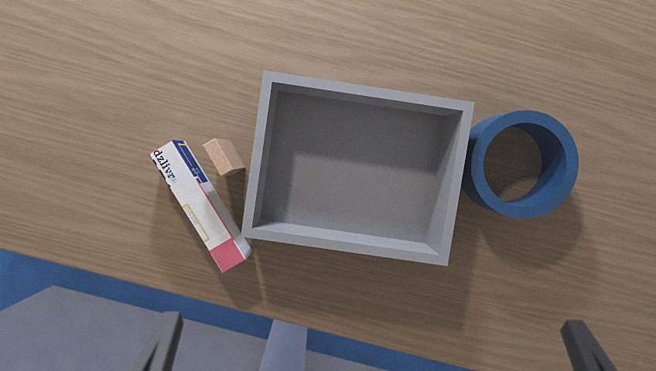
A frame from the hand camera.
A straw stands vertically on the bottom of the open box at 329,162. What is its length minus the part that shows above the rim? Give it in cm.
6
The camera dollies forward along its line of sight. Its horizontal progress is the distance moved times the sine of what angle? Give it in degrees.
4
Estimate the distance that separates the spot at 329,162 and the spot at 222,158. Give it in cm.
11
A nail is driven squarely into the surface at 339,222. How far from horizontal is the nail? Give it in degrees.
90
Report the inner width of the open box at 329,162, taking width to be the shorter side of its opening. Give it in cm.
13
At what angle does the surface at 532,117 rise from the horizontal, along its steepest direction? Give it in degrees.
0
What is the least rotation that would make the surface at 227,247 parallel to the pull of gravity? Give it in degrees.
90
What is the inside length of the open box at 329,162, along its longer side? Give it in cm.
17
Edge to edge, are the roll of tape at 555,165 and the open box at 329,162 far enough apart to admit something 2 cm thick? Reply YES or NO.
NO
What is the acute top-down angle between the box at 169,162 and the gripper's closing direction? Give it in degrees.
58
